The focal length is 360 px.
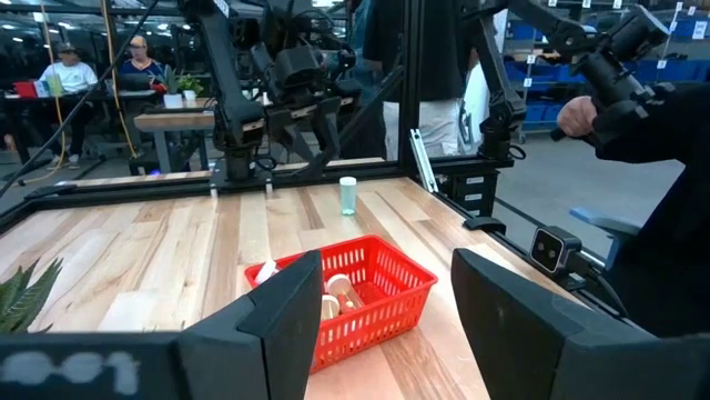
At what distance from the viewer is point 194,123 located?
1739mm

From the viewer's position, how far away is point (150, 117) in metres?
1.712

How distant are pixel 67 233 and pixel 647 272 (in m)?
0.836

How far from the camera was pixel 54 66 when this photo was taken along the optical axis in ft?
10.849

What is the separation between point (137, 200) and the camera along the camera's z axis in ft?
2.229

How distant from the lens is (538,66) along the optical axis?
4.682 meters

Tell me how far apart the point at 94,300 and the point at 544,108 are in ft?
16.752

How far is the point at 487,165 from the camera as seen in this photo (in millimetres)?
874

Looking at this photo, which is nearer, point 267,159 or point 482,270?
point 482,270

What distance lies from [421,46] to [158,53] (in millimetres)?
3552

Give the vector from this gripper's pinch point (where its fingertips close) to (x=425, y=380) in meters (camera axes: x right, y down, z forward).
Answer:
(0.045, 0.124, 0.181)

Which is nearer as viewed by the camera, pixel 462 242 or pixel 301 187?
pixel 462 242

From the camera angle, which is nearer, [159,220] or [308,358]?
[308,358]

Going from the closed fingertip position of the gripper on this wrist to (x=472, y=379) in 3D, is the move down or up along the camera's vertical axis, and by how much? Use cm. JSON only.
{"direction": "down", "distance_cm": 12.4}

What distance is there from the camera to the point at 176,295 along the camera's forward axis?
15.91 inches

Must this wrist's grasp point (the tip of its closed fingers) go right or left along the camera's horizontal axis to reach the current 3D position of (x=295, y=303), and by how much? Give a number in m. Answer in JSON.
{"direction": "left", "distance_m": 0.023}

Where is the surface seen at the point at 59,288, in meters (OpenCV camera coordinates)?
(-0.348, 0.098, 0.414)

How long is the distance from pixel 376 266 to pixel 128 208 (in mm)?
503

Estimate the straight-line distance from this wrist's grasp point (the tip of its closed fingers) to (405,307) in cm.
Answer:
22.8

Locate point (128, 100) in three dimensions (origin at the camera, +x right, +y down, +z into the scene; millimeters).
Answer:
(-2181, -982, 3380)

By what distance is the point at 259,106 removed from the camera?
472 mm

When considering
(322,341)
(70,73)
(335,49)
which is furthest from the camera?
(70,73)

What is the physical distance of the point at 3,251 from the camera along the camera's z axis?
497mm

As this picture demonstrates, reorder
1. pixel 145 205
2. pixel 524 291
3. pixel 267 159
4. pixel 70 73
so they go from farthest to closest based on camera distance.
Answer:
1. pixel 70 73
2. pixel 267 159
3. pixel 145 205
4. pixel 524 291

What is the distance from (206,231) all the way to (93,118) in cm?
378.2

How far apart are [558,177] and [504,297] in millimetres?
3907

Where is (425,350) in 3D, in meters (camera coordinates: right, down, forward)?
(0.061, 0.132, 0.323)
